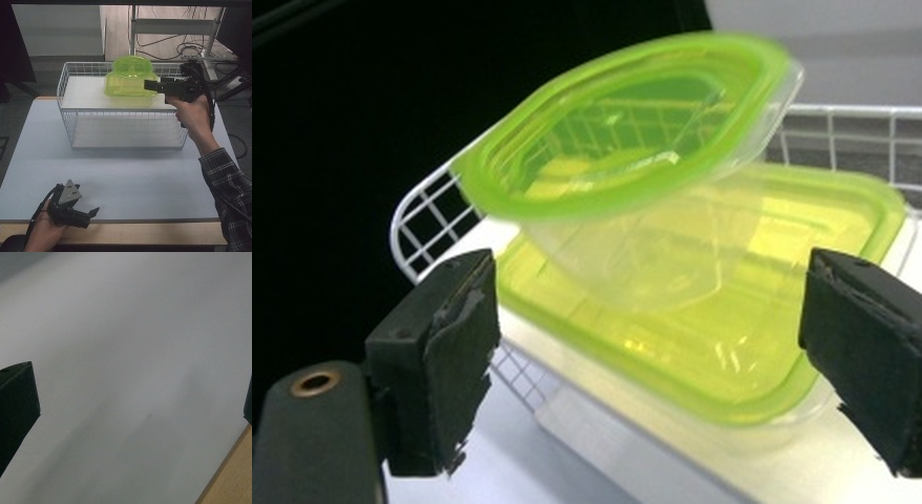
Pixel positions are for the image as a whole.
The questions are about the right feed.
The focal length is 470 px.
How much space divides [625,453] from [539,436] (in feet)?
0.320

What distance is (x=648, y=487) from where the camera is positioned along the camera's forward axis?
13.84 inches

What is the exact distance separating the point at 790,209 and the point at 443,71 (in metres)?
1.110

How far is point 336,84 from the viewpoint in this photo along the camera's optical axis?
99.5 cm

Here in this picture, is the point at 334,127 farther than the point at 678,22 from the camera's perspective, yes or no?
No

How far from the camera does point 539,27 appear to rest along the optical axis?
4.087ft

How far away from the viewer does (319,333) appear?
110.7cm

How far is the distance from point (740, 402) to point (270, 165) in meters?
1.098

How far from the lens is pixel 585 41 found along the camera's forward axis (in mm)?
1346

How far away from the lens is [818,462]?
14.9 centimetres

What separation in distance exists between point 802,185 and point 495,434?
0.391m

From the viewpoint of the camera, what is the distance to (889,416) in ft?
0.235

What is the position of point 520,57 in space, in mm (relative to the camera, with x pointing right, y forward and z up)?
(-174, 1236, 515)

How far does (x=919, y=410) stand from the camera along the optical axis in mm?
66

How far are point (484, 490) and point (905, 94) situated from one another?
1633 millimetres

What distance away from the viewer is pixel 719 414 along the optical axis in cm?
12.6

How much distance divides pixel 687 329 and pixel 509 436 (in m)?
0.347

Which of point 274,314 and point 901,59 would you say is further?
point 901,59

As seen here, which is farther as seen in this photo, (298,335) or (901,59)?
(901,59)

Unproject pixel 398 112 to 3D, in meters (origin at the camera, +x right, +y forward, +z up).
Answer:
(-0.431, 1.089, 0.320)

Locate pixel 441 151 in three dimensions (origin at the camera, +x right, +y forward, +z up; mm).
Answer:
(-359, 1173, 250)

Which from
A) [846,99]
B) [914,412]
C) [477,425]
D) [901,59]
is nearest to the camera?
[914,412]

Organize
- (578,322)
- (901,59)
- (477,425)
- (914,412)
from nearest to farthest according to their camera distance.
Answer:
(914,412) < (578,322) < (477,425) < (901,59)
